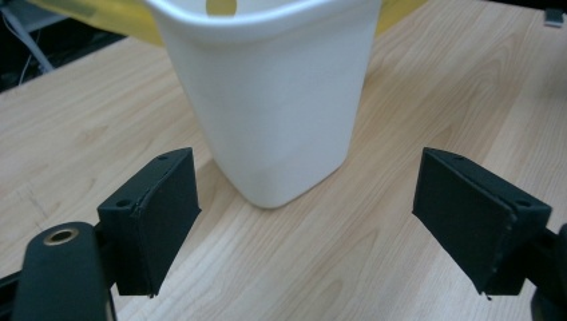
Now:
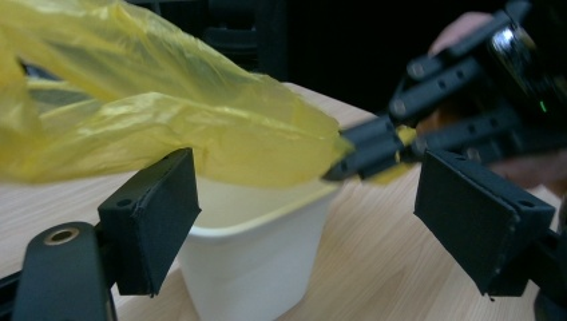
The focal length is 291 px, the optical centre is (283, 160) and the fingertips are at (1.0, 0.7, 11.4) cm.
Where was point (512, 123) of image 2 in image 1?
out of view
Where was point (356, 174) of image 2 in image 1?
out of view
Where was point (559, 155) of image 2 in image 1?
out of view
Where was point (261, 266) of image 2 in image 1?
[303, 103]
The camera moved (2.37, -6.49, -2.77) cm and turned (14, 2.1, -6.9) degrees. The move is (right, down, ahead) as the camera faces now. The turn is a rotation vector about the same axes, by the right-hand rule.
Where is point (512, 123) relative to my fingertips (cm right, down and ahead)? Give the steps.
Match in image 1: out of view, so can't triangulate
Estimated depth ≈ 12.6 cm
Right of the camera = (x − centre x) × depth ÷ focal length = (512 − 283) × 12.6 ÷ 291 = 9.9 cm
Down from the camera = (y − centre y) × depth ÷ focal length = (123 − 160) × 12.6 ÷ 291 = -1.6 cm
Offset = (right, down, depth) − fingertips = (9.9, -1.6, 12.6) − (1.0, 0.7, 11.4) = (8.9, -2.3, 1.2) cm
Between the fingers? no
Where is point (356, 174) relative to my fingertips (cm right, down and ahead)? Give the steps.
Match in image 1: out of view, so can't triangulate
Estimated depth ≈ 13.9 cm
Right of the camera = (x − centre x) × depth ÷ focal length = (356 − 283) × 13.9 ÷ 291 = 3.5 cm
Down from the camera = (y − centre y) × depth ÷ focal length = (174 − 160) × 13.9 ÷ 291 = 0.7 cm
Offset = (right, down, depth) − fingertips = (3.5, 0.7, 13.9) − (1.0, 0.7, 11.4) = (2.5, 0.0, 2.5) cm
Between the fingers? no
